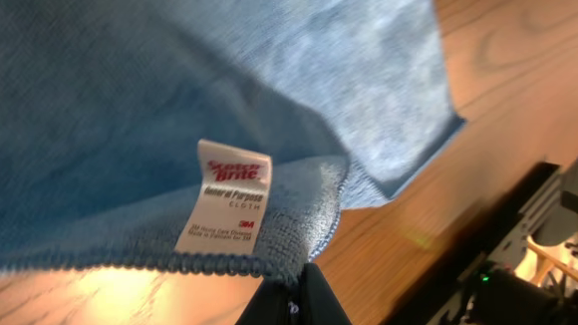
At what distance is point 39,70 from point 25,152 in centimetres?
3.3

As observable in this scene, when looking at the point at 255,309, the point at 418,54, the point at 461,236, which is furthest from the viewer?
the point at 461,236

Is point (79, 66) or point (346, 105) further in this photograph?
point (346, 105)

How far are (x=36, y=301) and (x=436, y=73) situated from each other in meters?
0.284

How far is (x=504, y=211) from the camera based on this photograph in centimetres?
36.5

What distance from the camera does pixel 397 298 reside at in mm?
304

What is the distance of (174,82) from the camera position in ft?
0.496

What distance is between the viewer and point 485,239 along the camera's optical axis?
0.341m

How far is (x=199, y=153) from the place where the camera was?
0.533 ft

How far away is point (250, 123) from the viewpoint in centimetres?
17.6

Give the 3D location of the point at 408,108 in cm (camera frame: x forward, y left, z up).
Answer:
(24.0, -8.8, 4.0)

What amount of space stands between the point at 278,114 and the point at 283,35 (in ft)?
0.137

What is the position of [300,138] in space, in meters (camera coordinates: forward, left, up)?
(0.194, -0.007, 0.015)

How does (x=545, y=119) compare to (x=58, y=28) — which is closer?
(x=58, y=28)

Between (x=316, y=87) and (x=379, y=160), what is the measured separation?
79 millimetres

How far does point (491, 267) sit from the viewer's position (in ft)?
1.038

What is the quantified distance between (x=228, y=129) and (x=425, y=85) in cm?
15.9

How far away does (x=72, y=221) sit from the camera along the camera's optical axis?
0.140 m

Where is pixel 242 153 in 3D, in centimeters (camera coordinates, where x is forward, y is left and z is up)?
(17.1, 2.4, 0.5)

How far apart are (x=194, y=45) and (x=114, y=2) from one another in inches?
1.39

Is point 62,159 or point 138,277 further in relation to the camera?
point 138,277

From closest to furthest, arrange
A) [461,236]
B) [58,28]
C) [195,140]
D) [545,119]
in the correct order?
[58,28] < [195,140] < [461,236] < [545,119]

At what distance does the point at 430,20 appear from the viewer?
0.231m
